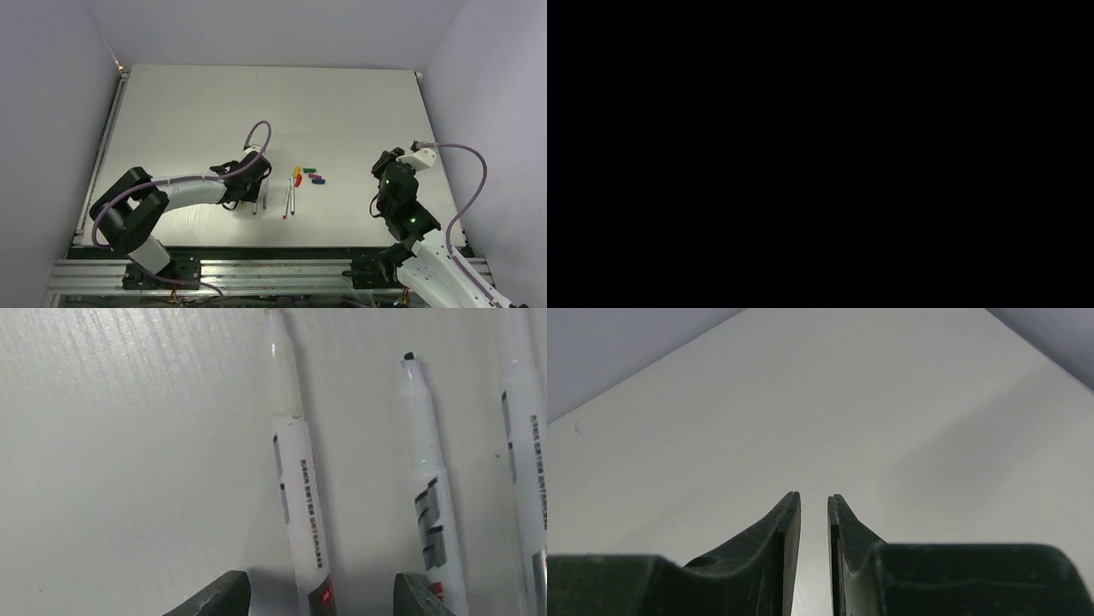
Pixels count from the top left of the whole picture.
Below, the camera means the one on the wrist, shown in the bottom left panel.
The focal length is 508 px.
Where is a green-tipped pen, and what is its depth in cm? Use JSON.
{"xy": [426, 468], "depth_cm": 13.9}
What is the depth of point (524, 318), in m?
0.127
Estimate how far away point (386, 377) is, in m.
0.134
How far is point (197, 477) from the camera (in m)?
0.144
